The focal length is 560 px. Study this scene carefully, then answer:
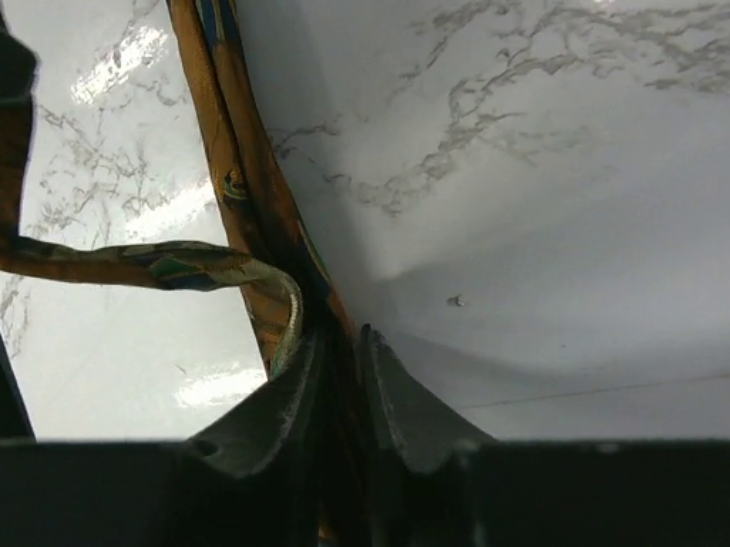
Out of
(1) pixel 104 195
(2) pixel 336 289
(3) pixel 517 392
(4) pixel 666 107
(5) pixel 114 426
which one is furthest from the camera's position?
(5) pixel 114 426

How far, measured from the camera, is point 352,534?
0.151 meters

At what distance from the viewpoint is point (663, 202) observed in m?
0.112

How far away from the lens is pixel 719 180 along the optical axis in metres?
0.106

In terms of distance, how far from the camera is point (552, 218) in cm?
12.3

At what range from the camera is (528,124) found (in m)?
0.122

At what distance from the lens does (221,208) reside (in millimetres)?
166

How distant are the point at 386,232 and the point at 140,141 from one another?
9.8cm

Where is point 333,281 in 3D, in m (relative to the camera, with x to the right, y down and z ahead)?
(-0.009, 0.002, 0.156)

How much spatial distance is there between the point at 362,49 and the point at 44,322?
0.633 ft

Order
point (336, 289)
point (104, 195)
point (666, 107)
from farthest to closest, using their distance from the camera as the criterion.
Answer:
point (104, 195), point (336, 289), point (666, 107)

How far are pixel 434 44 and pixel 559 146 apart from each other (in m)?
0.037

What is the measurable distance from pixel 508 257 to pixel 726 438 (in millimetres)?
57

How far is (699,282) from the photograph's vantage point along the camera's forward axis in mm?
111

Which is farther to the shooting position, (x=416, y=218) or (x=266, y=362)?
(x=266, y=362)

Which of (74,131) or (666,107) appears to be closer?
(666,107)

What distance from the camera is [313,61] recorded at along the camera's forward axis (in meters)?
0.146

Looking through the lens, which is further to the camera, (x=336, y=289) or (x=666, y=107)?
(x=336, y=289)

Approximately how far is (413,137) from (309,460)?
0.080 meters

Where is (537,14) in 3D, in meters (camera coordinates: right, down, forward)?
(0.036, -0.054, 0.116)

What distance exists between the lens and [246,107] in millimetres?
154

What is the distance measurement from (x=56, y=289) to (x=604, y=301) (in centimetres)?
21.5

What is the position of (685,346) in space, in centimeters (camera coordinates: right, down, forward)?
(6.6, 1.5, 11.5)
